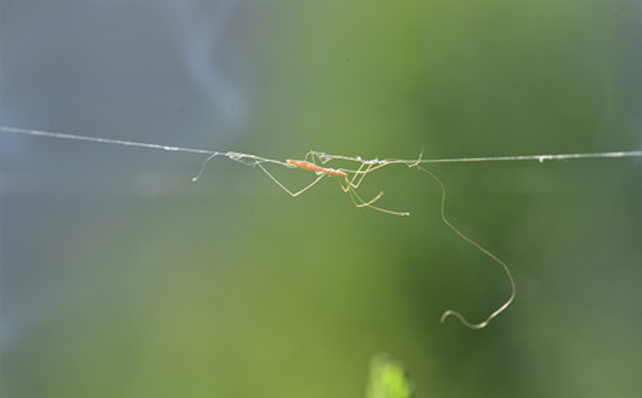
Operator: Sanity check: how long is the long-legged spider @ 343,177 really? [cm] Say it as you would aloud.
Robot: Two centimetres
Operator: How far off is the long-legged spider @ 343,177 from whoever took this picture? [cm] Say it as you would aloud.
Robot: Nine centimetres
